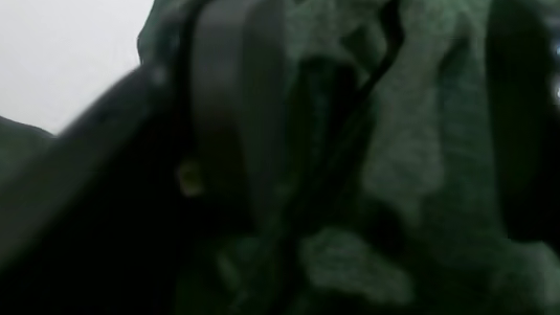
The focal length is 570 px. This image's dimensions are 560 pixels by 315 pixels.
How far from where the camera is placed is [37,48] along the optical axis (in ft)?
0.563

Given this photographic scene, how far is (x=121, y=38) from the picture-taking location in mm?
168

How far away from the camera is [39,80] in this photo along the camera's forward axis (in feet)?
0.568

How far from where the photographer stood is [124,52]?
169 millimetres

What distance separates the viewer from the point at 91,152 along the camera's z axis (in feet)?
0.252
